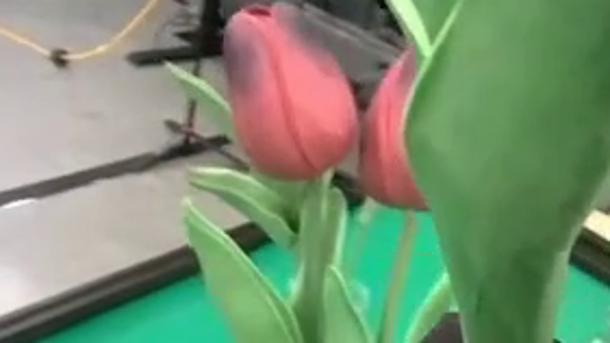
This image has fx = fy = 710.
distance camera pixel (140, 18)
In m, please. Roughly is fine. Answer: The range from the camera to pixel (140, 18) is 3.54 m.
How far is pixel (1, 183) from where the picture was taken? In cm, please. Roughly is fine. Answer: Pixel (1, 183) appears at a camera distance of 215 cm.
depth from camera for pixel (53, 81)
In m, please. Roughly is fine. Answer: The depth of pixel (53, 81) is 2.79 m.
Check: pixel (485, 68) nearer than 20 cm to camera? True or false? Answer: true
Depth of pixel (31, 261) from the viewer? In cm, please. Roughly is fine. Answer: The camera sees pixel (31, 261) at a depth of 188 cm.
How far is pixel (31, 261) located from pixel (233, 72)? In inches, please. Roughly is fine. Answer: The distance of pixel (31, 261) from pixel (233, 72) is about 73 in.
